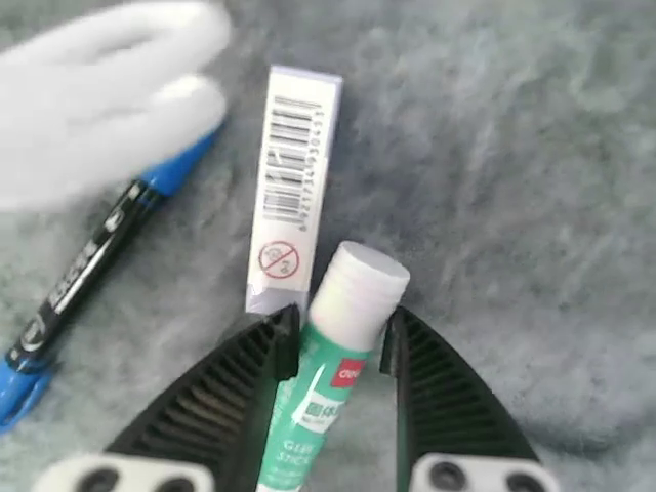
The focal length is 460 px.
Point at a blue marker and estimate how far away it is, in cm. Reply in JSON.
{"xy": [77, 278], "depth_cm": 14.2}
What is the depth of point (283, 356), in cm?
11.8
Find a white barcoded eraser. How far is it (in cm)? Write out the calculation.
Pixel: (292, 195)
Edge pixels: (256, 188), (323, 198)
Apparent size = sqrt((323 - 256)^2 + (198 - 188)^2) = 68 px
Real size ≈ 1.9 cm
Depth = focal length * real size / apparent size = 460 * 1.9 / 68 = 12.9 cm
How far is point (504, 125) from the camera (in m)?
0.12
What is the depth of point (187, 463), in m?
0.08
